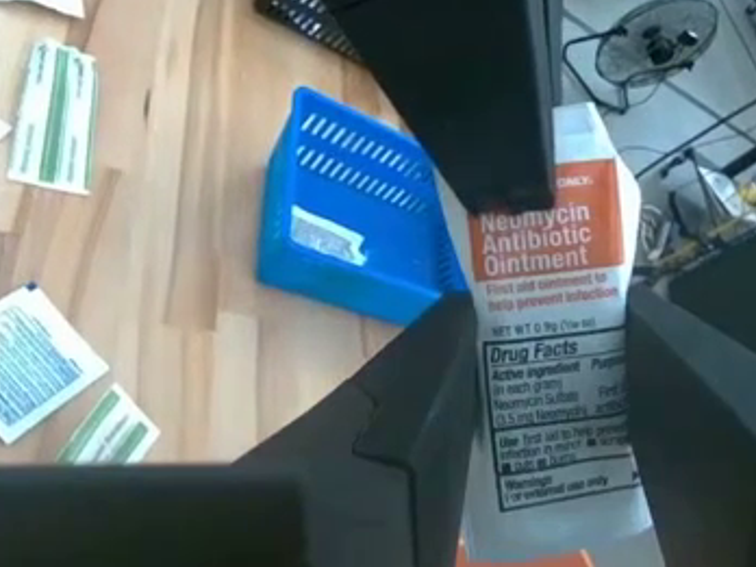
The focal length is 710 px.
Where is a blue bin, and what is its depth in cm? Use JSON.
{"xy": [348, 172], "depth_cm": 45.6}
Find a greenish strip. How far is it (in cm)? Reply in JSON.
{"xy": [107, 402], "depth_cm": 30.0}
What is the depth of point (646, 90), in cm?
344.6
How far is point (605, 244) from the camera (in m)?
0.10
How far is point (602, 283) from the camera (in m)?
0.10
